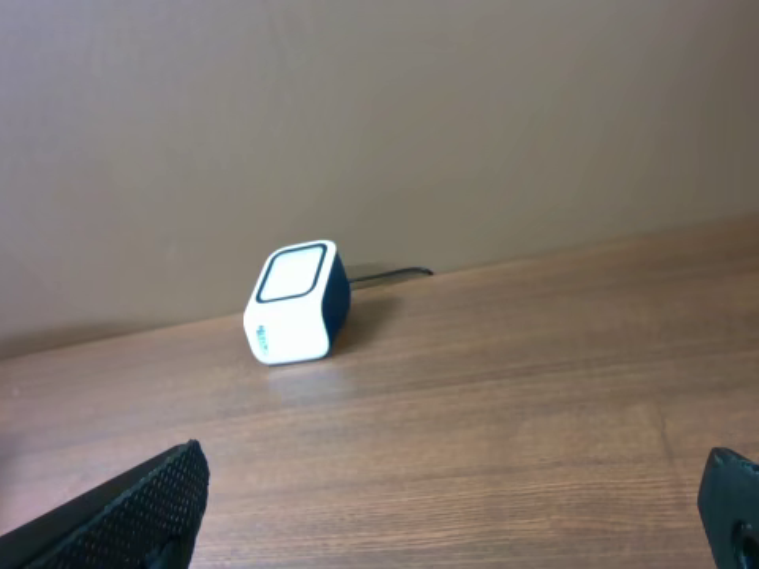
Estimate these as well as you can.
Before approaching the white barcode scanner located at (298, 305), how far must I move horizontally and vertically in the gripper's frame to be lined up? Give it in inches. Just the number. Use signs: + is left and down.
+6.2, +6.4

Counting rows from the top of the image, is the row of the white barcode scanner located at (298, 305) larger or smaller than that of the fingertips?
smaller

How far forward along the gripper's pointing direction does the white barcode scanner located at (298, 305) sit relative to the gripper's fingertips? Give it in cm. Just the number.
38.2

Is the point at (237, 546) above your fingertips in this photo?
no

